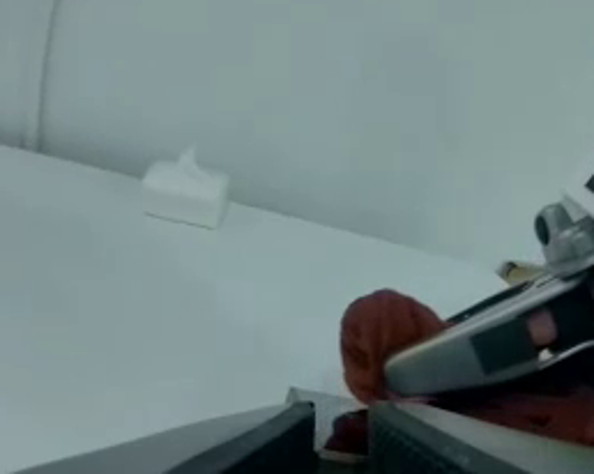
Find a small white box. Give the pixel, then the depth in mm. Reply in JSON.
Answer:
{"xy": [187, 189], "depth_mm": 411}

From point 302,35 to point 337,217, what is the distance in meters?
0.329

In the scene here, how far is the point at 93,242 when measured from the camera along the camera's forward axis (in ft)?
1.120

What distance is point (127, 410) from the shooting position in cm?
19.7

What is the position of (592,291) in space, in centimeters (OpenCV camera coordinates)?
(12.3, 2.3, 11.4)

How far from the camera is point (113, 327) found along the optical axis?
0.835 feet

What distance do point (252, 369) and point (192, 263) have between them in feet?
0.487

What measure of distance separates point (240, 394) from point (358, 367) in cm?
9.8

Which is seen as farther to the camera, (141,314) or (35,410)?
(141,314)

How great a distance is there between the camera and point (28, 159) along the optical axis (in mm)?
471

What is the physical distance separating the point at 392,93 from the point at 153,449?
0.616m

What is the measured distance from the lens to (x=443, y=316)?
404mm

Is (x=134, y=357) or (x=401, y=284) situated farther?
(x=401, y=284)

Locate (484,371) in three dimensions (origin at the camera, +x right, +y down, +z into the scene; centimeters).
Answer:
(8.3, 6.1, 13.5)

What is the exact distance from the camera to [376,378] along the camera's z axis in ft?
0.576

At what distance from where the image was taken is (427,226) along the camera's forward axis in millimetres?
694

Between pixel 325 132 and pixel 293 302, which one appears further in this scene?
pixel 325 132

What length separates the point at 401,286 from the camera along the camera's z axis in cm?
44.0

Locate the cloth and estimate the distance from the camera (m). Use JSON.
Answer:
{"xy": [385, 334], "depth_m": 0.179}
